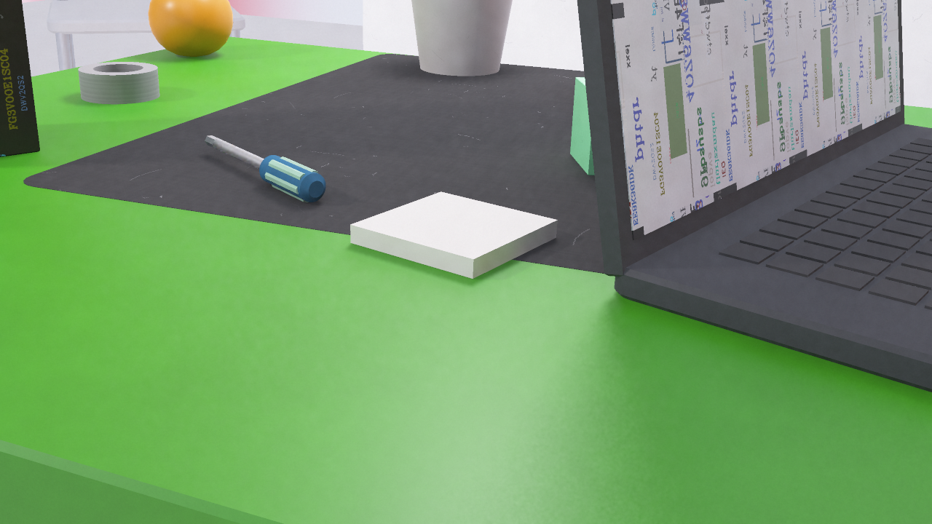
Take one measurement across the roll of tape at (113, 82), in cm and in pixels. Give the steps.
Real span ≈ 4.9 cm
Opposite edges: (79, 82), (158, 82)
Apparent span = 158 - 79 = 79 px
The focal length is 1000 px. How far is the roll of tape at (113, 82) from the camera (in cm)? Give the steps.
Distance from the camera = focal length * real span / apparent span = 1000 * 4.9 / 79 = 62.0 cm
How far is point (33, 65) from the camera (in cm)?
419.6
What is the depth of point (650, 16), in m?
0.374
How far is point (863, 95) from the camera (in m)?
0.559
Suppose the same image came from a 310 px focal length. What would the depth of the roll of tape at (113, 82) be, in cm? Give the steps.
Distance from the camera = focal length * real span / apparent span = 310 * 4.9 / 79 = 19.2 cm
